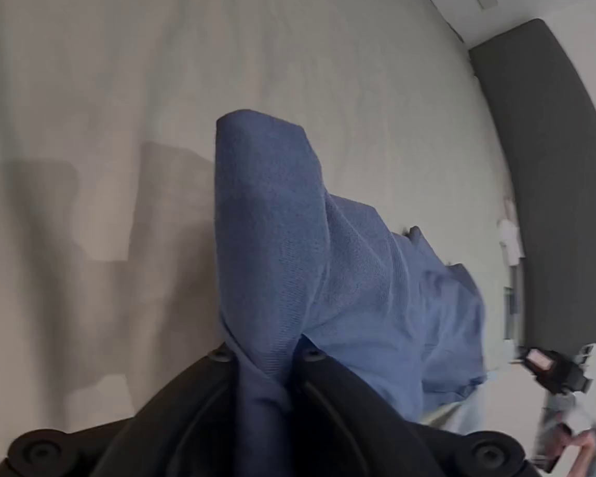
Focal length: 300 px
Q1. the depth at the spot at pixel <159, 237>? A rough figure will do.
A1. The camera is 0.17 m from the spot at pixel <159, 237>.

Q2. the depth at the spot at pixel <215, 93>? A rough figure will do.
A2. The camera is 0.21 m from the spot at pixel <215, 93>.

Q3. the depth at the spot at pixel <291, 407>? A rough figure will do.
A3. The camera is 0.09 m from the spot at pixel <291, 407>.

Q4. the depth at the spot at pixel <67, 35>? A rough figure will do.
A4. The camera is 0.13 m from the spot at pixel <67, 35>.

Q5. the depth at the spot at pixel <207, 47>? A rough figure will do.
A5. The camera is 0.21 m from the spot at pixel <207, 47>.

